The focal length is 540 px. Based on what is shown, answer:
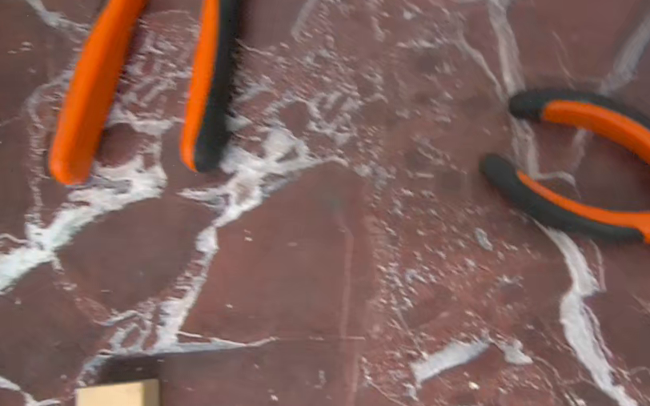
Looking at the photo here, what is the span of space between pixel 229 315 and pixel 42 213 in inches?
4.12

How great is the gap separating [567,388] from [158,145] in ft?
0.691

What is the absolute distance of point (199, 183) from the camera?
26.2 cm

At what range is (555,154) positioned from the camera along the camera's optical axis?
8.87 inches

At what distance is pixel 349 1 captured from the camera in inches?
10.31

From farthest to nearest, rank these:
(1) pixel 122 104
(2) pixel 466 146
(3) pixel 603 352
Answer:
1. (1) pixel 122 104
2. (2) pixel 466 146
3. (3) pixel 603 352

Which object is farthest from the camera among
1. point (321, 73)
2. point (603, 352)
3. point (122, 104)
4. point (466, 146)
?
point (122, 104)

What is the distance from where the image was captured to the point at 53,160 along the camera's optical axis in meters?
0.254

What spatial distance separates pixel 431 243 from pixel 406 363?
49mm

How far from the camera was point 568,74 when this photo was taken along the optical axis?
23.1 cm

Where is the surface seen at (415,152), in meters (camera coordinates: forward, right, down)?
(0.241, 0.042, -0.021)

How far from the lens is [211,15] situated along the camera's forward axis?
255mm

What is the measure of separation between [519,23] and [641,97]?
0.062m

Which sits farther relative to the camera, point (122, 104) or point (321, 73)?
point (122, 104)

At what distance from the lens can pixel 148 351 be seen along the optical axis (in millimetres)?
252

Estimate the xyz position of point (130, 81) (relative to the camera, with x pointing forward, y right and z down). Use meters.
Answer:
(0.280, -0.091, -0.054)

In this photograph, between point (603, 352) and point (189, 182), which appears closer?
point (603, 352)

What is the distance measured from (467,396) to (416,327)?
34 millimetres

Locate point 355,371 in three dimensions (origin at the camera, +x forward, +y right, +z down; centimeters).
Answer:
(22.8, 1.4, 6.8)

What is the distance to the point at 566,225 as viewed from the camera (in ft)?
0.672

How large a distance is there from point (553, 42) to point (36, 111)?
25.0cm

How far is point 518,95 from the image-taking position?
222mm

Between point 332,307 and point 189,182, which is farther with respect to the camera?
point 189,182
